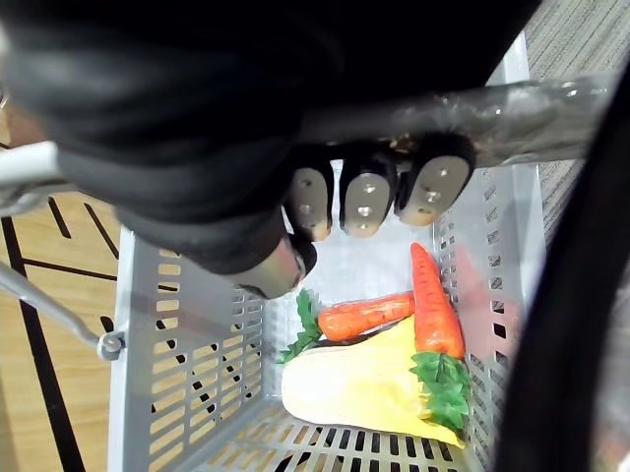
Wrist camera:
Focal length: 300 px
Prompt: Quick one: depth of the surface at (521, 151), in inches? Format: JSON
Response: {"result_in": 3}

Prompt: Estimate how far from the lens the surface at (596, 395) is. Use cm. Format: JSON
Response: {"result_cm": 12}

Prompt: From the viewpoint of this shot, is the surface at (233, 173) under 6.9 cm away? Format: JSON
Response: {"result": true}

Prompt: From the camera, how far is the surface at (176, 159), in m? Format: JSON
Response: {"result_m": 0.05}

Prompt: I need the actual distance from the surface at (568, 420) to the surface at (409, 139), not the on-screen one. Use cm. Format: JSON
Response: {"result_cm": 12}

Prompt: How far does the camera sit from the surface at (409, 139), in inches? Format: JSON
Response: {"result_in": 3}

